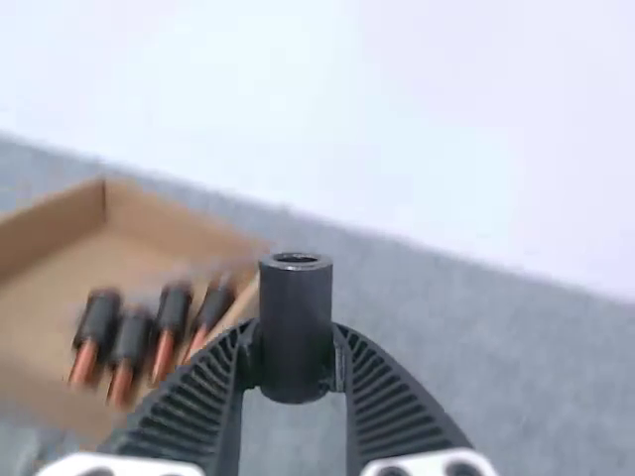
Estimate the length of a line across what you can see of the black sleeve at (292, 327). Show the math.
Real size ≈ 1.9 cm
Endpoints: (260, 327), (332, 327)
Size in the image = 332 - 260 = 72 px
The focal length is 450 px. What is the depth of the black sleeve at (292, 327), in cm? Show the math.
Depth = focal length × real size / size in the image = 450 × 1.9 / 72 = 11.9 cm
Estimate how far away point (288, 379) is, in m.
0.113
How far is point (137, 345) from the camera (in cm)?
24.3
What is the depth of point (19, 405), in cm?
21.4
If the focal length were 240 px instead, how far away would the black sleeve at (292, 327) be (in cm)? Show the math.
Depth = focal length × real size / size in the image = 240 × 1.9 / 72 = 6.3 cm
